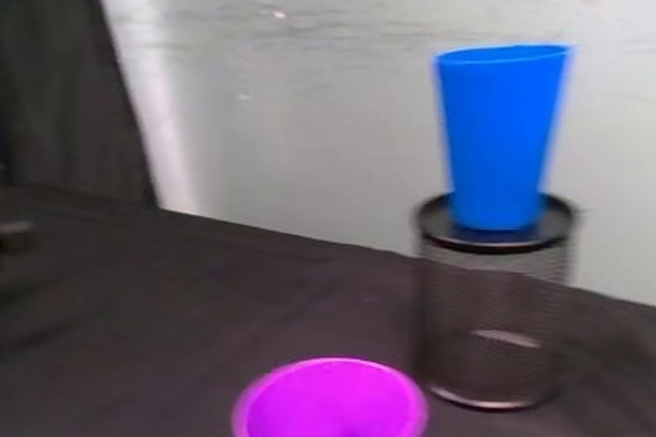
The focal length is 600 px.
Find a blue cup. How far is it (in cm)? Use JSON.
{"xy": [496, 90], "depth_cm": 26.3}
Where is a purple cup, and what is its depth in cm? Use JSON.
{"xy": [328, 430], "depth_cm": 23.9}
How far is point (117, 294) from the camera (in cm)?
49.5
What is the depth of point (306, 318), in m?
0.43
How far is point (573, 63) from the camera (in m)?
0.64
